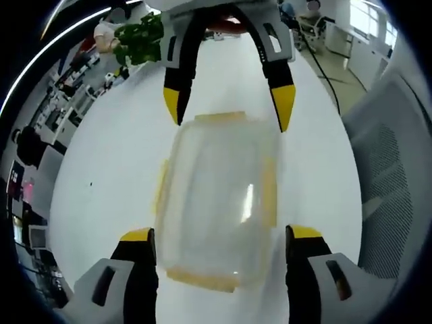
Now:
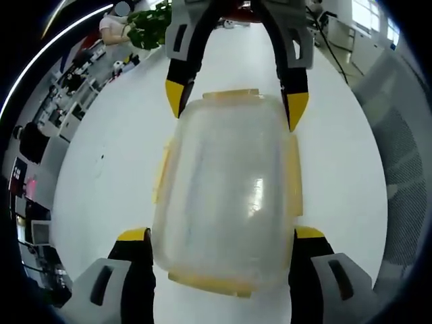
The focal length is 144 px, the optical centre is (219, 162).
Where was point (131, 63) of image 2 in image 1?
[120, 77]
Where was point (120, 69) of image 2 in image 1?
[111, 81]
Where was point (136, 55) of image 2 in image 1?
[126, 69]
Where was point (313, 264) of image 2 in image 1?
on the gripper
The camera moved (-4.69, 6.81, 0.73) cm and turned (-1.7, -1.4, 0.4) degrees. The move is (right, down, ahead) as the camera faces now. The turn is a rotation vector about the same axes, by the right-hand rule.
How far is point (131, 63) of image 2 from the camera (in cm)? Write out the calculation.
Same point in image 1: (120, 77)
Lens distortion: too large to triangulate
Depth by eye ≈ 54.4 cm
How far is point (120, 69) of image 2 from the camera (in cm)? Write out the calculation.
Same point in image 1: (111, 81)
Lens distortion: too large to triangulate
Depth by eye ≈ 58.9 cm
